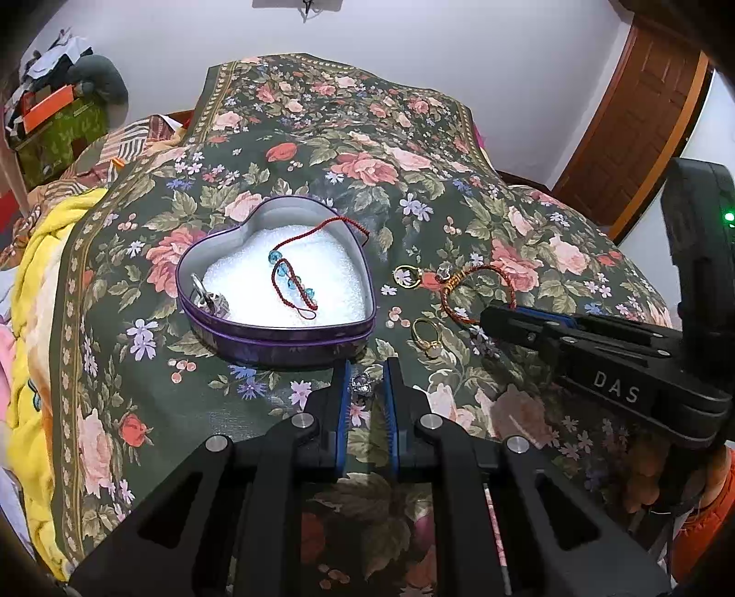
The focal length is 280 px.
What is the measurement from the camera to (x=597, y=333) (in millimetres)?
123

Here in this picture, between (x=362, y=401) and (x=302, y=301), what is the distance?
5.7 centimetres

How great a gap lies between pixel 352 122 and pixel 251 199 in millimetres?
354

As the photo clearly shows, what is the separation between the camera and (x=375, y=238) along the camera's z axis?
20.3 cm

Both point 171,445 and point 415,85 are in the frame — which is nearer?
point 171,445

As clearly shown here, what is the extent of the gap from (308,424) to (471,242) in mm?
205

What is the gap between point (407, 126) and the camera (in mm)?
576

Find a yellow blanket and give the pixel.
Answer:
(32, 285)

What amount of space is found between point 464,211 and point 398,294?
11.6 centimetres

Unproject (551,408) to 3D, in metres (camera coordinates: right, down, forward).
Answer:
(0.123, 0.076, 0.150)

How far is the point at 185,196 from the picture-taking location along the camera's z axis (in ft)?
0.608

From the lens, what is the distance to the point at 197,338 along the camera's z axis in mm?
129

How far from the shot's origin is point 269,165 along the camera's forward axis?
0.217 meters

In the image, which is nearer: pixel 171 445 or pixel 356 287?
pixel 171 445

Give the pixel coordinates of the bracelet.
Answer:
(458,278)

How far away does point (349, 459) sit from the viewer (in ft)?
0.356

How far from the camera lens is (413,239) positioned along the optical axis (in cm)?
21.1

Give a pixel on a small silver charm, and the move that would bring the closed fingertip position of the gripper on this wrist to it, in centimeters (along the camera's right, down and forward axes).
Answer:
(362, 384), offset (-0.3, 1.0, 0.7)

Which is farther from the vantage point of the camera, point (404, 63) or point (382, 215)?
point (404, 63)

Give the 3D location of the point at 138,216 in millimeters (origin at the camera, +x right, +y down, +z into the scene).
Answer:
(-178, -61, 158)

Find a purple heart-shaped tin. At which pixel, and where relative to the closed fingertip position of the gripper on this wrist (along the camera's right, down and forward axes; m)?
(276, 338), offset (-0.038, -0.017, -0.018)
